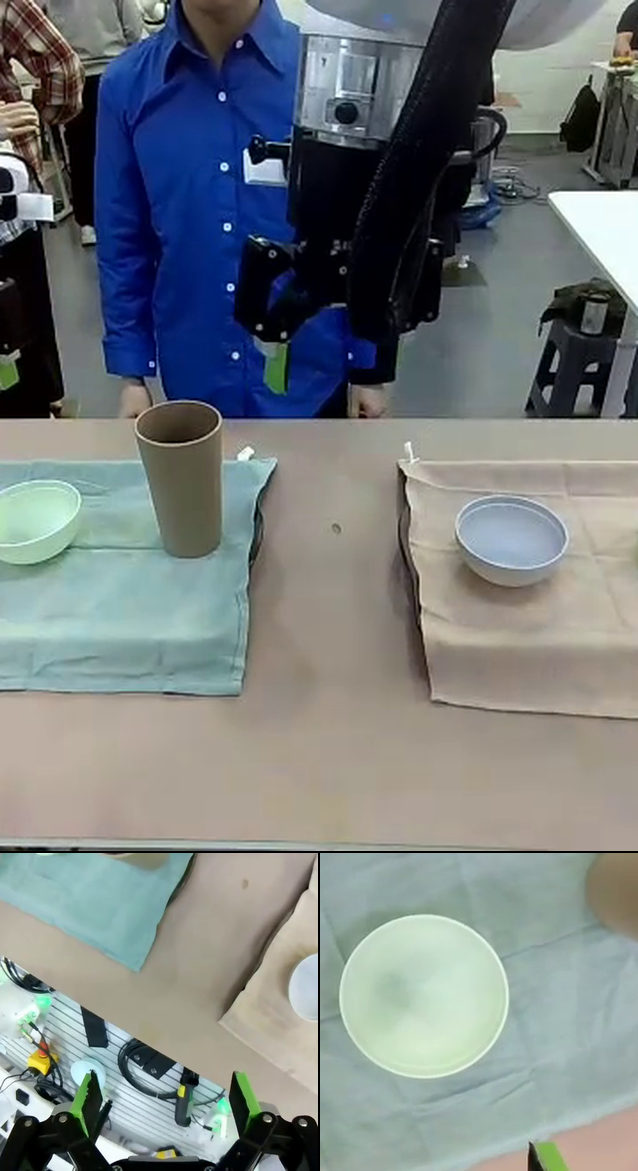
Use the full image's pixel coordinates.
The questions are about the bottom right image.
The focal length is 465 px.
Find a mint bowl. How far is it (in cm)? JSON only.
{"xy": [424, 995], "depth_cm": 35.7}
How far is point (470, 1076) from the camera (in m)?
0.38
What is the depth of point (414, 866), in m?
0.33
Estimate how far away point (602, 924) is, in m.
0.35
